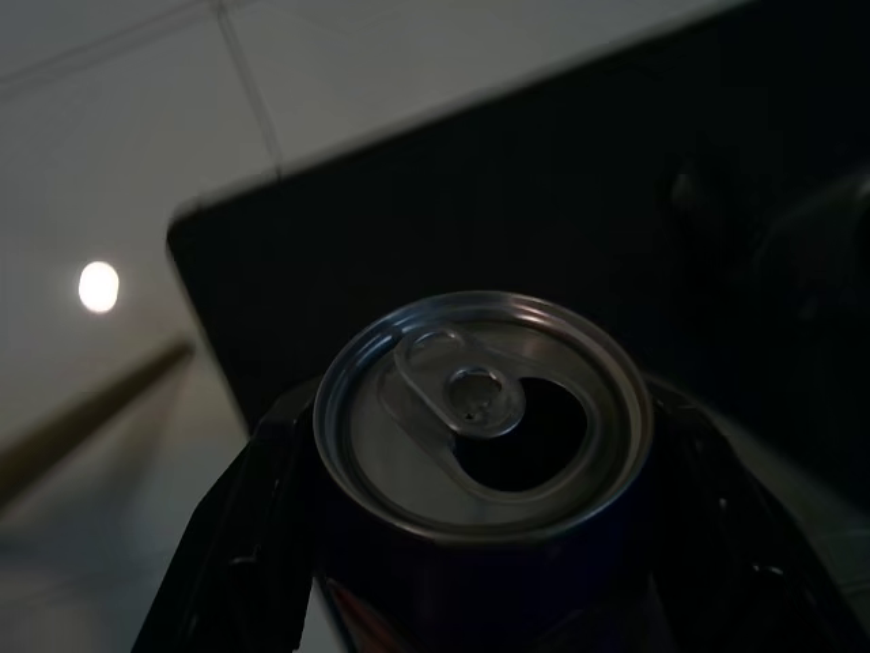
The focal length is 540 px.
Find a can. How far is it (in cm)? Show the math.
Location: (484, 421)
Edge pixels: (325, 471), (642, 471)
Size in pixels = 642 - 325 = 317 px
Real size ≈ 4.1 cm
Depth = focal length × real size / size in pixels = 540 × 4.1 / 317 = 7.0 cm
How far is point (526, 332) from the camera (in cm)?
8.9
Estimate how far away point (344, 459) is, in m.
0.076
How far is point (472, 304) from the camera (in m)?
0.091
